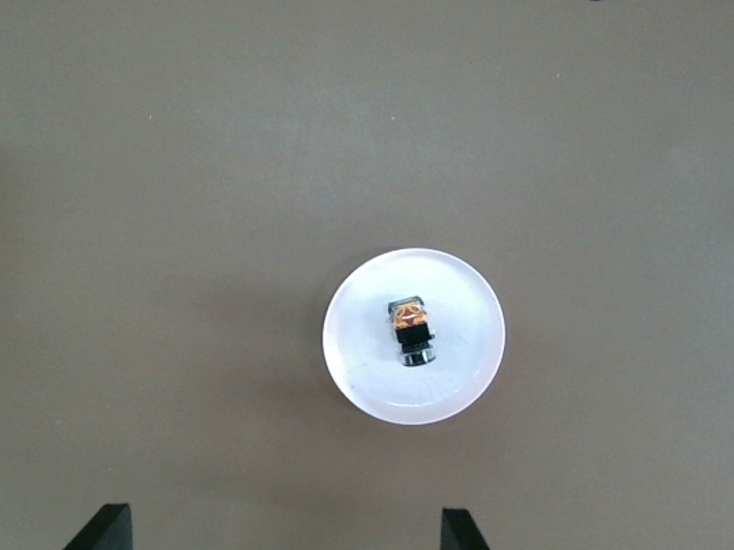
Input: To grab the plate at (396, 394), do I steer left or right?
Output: Right.
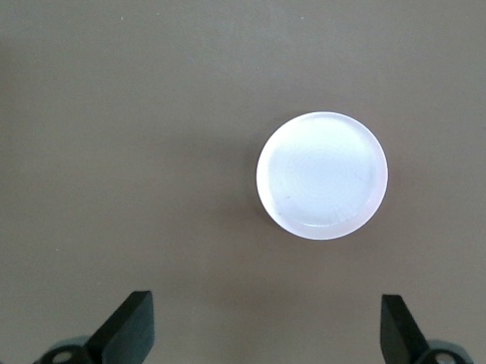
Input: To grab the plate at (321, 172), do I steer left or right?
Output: Right.
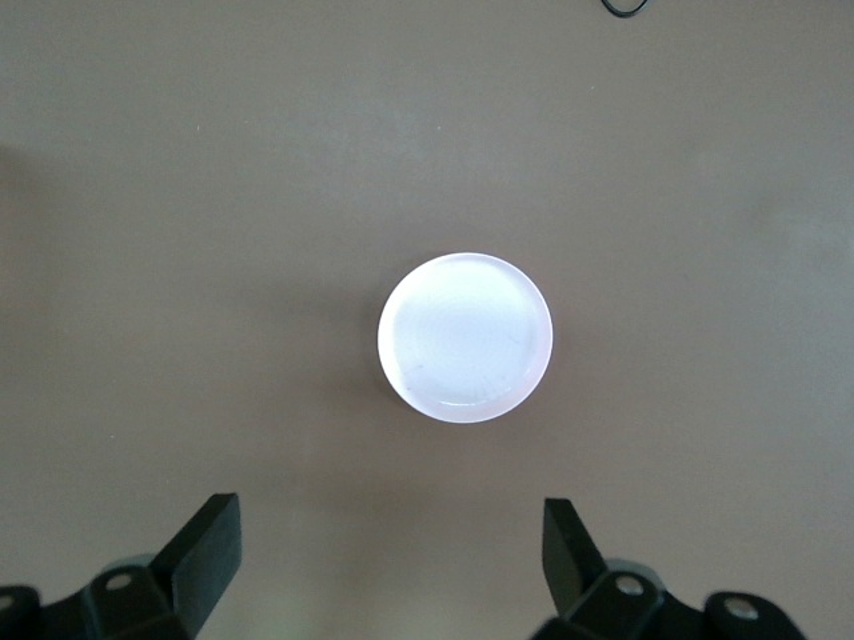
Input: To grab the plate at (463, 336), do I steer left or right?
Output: Right.
